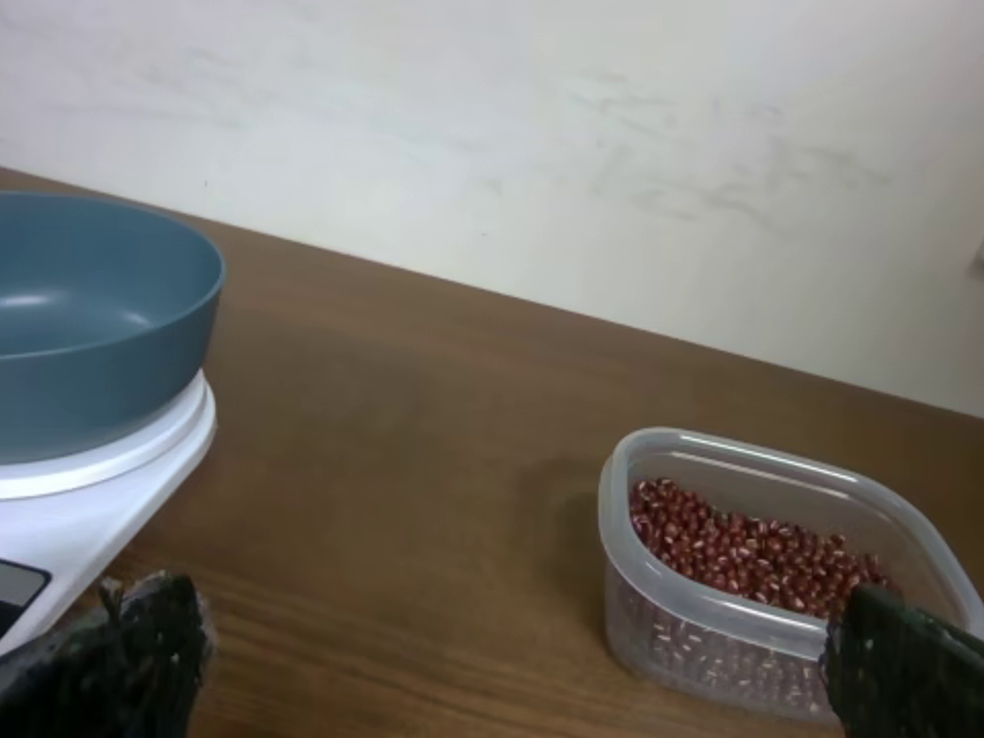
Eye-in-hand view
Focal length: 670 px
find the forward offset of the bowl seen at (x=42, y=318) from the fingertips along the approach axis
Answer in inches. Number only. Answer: 10.0
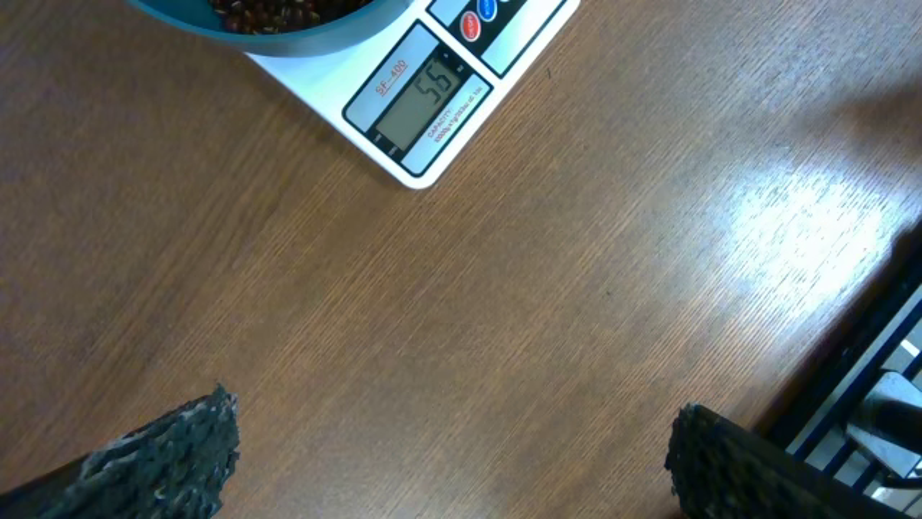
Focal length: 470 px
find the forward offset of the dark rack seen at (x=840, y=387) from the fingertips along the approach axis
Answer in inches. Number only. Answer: 5.7
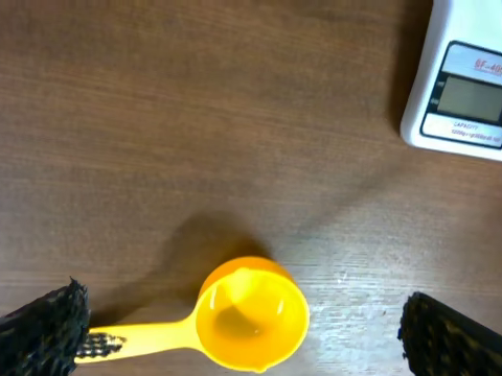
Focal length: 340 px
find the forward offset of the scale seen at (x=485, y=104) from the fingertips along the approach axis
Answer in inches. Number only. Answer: 5.6
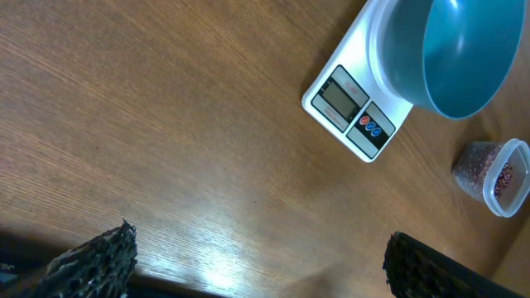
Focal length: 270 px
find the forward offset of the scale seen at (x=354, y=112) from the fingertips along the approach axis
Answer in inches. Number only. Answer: 9.9
